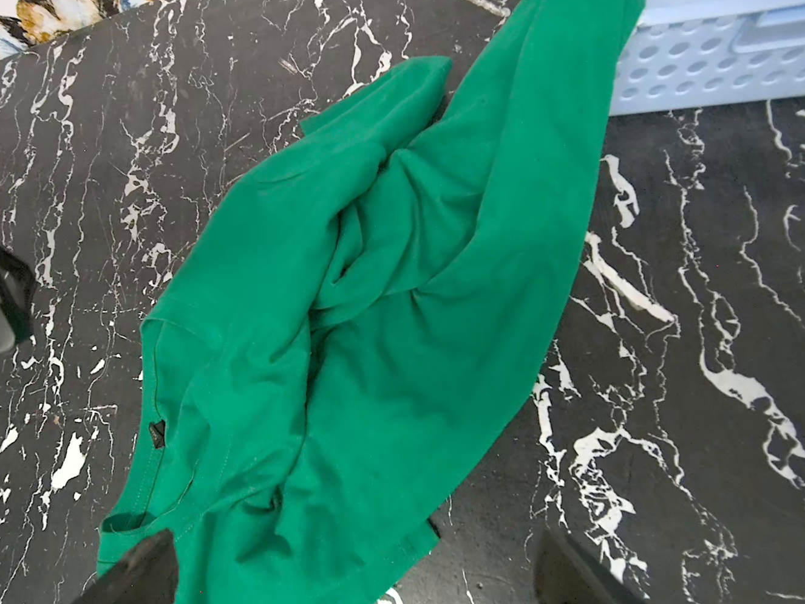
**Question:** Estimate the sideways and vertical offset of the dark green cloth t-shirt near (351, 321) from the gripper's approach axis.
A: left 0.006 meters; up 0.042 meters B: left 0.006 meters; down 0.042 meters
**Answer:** B

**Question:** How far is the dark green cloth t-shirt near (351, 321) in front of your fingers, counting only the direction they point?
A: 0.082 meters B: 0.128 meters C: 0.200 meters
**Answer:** C

